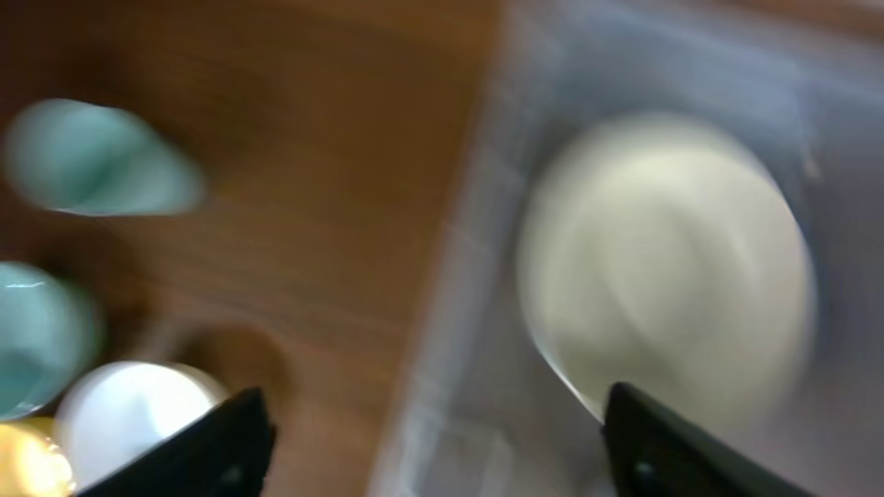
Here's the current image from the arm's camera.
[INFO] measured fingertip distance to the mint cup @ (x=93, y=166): 394 millimeters.
